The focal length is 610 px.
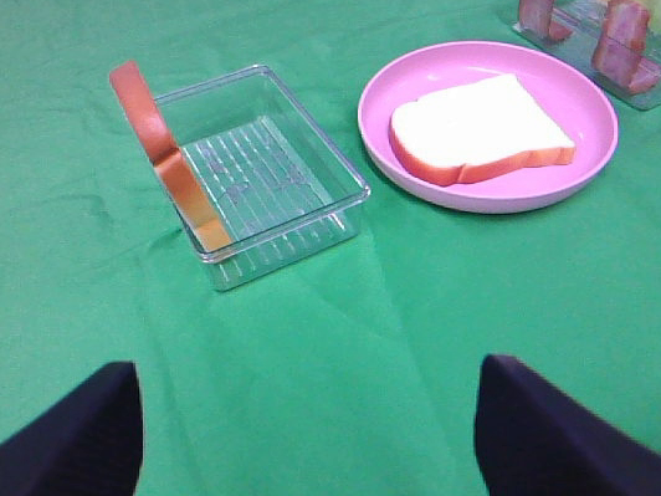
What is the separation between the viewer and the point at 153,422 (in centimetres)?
37.8

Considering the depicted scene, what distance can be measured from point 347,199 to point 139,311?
0.168 m

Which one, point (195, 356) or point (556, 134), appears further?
point (556, 134)

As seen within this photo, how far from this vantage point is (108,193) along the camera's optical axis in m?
0.514

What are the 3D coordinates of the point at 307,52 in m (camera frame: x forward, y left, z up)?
(0.646, 0.024, 0.206)

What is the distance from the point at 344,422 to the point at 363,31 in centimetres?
45.2

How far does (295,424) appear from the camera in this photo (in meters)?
0.376

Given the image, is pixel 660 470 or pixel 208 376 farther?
pixel 208 376

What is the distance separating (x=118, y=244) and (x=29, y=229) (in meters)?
0.079

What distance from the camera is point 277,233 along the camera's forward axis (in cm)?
42.2

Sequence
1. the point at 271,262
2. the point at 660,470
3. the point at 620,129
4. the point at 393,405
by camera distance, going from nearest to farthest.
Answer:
the point at 660,470
the point at 393,405
the point at 271,262
the point at 620,129

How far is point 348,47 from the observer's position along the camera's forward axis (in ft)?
2.129

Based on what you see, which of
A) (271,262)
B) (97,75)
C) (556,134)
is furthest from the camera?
(97,75)

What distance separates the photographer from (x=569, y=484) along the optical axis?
8.6cm

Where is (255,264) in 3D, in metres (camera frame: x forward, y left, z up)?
(0.438, 0.054, -0.012)

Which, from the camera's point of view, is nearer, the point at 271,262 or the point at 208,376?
the point at 208,376

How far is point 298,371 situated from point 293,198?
0.518ft

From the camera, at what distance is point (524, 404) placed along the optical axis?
0.099 metres

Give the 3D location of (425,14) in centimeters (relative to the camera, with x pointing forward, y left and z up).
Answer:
(69.0, -10.6, 26.1)

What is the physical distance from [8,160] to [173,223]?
182 millimetres

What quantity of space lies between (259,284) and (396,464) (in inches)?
6.26

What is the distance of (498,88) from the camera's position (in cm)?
55.0

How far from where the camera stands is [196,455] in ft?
1.197
